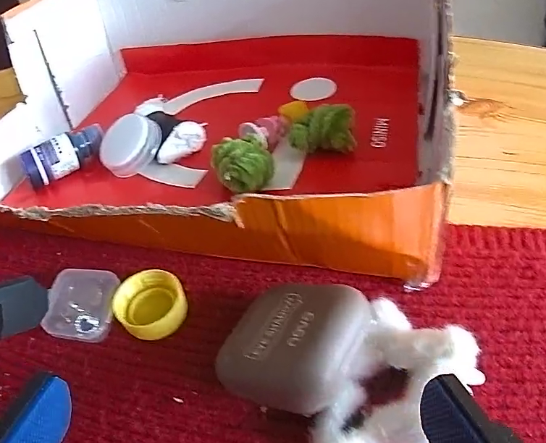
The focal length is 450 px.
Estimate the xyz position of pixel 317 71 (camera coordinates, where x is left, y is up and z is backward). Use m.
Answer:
(-0.036, 0.118, -0.336)

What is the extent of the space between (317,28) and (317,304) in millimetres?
246

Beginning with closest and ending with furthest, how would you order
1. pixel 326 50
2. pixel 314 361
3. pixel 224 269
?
pixel 314 361, pixel 224 269, pixel 326 50

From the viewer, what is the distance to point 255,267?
8.04 inches

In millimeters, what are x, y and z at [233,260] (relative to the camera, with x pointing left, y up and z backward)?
(18, -18, -209)

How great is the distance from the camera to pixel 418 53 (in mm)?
307

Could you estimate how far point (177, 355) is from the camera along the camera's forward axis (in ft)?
0.574

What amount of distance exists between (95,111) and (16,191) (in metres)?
0.107

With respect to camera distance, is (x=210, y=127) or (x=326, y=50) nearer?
(x=210, y=127)

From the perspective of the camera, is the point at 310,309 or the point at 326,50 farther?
the point at 326,50

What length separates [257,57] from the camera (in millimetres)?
349

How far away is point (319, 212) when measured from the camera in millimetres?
155

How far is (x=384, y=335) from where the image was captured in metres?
0.153

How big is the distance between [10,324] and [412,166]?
20.7cm

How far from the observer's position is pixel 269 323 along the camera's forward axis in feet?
0.509

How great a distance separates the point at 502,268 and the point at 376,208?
0.266 feet

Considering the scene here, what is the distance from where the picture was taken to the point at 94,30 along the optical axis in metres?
0.347

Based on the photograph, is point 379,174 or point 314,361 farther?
point 379,174

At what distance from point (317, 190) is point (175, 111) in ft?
0.501

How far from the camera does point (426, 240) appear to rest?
16.3 cm

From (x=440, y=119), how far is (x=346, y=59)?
14.9cm

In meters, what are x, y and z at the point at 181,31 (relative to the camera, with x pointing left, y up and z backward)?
(0.075, 0.163, -0.351)

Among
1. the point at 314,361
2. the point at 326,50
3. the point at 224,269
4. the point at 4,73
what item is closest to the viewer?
the point at 314,361
